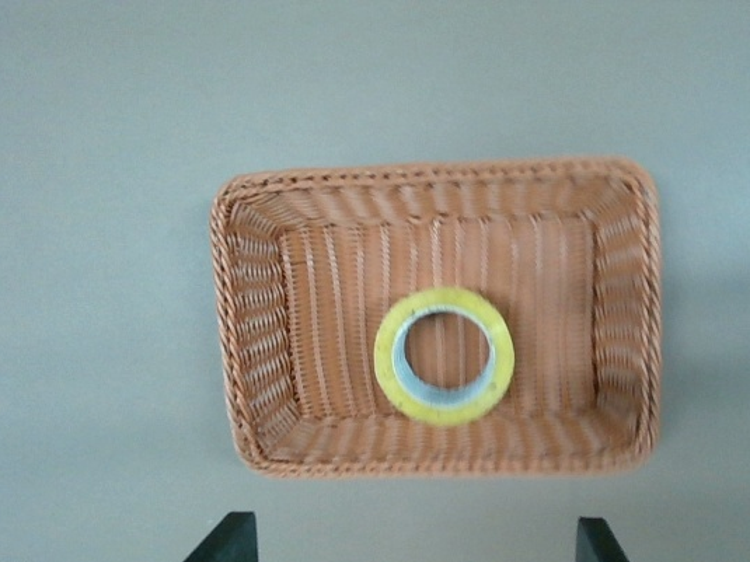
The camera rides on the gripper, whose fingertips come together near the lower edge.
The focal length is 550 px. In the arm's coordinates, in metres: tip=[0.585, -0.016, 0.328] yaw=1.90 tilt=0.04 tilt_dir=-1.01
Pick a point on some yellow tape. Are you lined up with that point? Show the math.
Yellow tape: pixel (433, 405)
Where the gripper would land: (456, 375)
Error right in the picture ≈ -0.017 m
Error up in the picture ≈ -0.016 m
Picture right, in the arm's axes = (cos(yaw), sin(yaw)) = (cos(1.90), sin(1.90)) = (-0.323, 0.946)
Picture up, in the arm's axes = (-sin(yaw), cos(yaw)) = (-0.946, -0.323)
Move = error right × picture right + error up × picture up = -0.017 × (-0.323, 0.946) + (-0.016) × (-0.946, -0.323) = (0.021, -0.011) m
New position = tip + move = (0.585, -0.016) + (0.021, -0.011) = (0.606, -0.027) m
Distance to move = √(0.021² + (-0.011)²) = 0.024 m
Lined up (within 0.02 m)? 0.024 ≥ 0.02, so no
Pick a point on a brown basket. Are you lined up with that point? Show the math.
Brown basket: pixel (554, 237)
Where the gripper would land: (456, 375)
Error right in the picture ≈ 0.086 m
Error up in the picture ≈ 0.120 m
Picture right, in the arm's axes = (cos(yaw), sin(yaw)) = (cos(1.90), sin(1.90)) = (-0.323, 0.946)
Picture up, in the arm's axes = (-sin(yaw), cos(yaw)) = (-0.946, -0.323)
Move = error right × picture right + error up × picture up = 0.086 × (-0.323, 0.946) + 0.120 × (-0.946, -0.323) = (-0.141, 0.043) m
New position = tip + move = (0.585, -0.016) + (-0.141, 0.043) = (0.444, 0.027) m
Distance to move = √((-0.141)² + 0.043²) = 0.147 m
Lined up (within 0.02 m)? 0.147 ≥ 0.02, so no
